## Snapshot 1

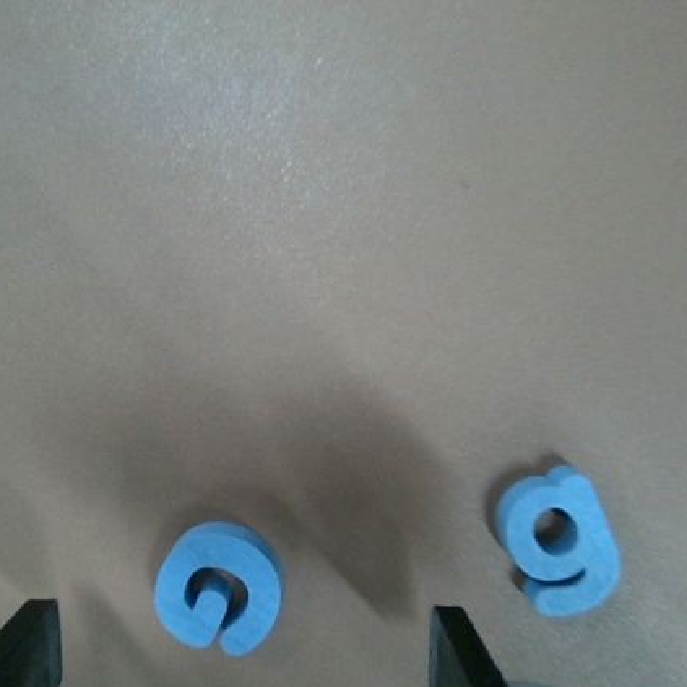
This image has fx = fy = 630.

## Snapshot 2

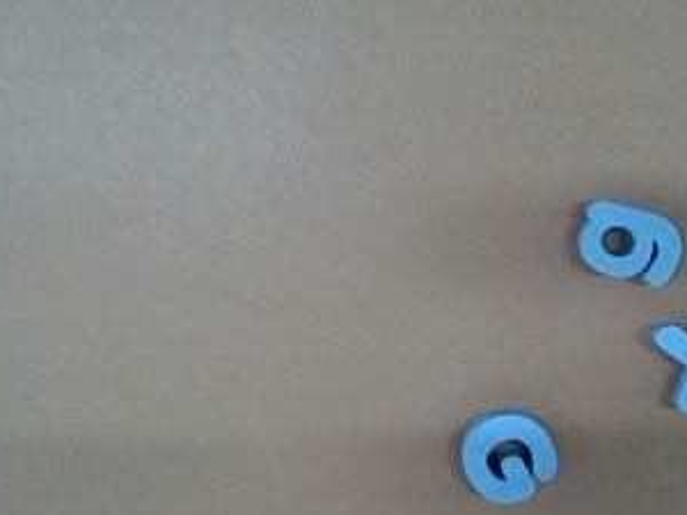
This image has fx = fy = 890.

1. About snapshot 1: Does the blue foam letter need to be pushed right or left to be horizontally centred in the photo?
right
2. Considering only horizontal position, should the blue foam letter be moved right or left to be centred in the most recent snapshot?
left
